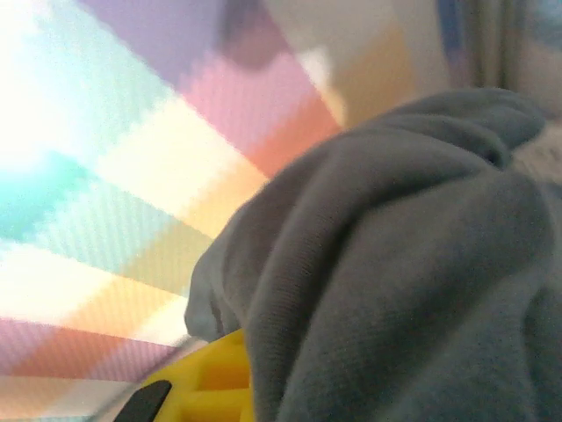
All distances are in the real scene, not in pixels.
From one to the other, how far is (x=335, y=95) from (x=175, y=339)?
15.07 inches

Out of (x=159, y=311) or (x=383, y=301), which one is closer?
(x=383, y=301)

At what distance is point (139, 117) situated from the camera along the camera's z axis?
26.0cm

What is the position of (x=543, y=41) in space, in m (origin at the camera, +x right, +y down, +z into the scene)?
(0.251, -0.161, 0.323)

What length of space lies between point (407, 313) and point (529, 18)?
0.386 metres

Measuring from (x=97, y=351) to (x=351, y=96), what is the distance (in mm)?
419

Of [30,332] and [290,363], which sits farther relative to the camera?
[30,332]

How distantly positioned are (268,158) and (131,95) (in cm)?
14.2

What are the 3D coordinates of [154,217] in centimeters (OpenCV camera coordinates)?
(-11.7, 0.5, 32.8)

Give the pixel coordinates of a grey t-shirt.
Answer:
[395,264]

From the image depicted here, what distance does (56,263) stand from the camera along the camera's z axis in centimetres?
31.1

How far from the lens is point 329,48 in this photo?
297 millimetres

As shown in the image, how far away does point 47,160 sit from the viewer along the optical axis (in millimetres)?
249

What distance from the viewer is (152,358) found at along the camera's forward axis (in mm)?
487

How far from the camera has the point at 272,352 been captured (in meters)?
0.067

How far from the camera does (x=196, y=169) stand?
1.032 ft

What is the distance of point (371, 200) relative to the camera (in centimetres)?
8.5

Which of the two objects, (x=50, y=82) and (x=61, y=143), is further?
(x=61, y=143)
